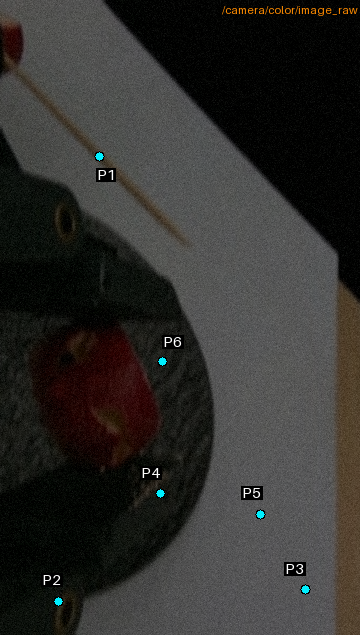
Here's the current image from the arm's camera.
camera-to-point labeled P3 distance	28.6 centimeters.
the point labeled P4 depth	8.6 centimeters.
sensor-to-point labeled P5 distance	29.3 centimeters.
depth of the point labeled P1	36.2 centimeters.
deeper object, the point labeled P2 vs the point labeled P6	The point labeled P6.
